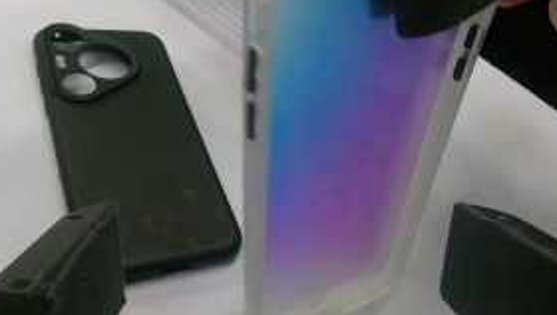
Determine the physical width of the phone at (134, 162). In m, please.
0.080 metres

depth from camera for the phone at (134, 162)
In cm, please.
21.7 centimetres

